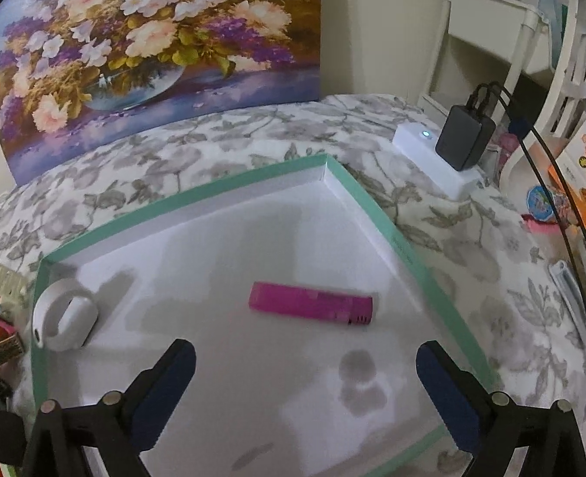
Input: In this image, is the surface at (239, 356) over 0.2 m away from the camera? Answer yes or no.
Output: No
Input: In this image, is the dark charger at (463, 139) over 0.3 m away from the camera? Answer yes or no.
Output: No
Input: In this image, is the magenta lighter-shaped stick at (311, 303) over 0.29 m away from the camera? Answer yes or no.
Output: No
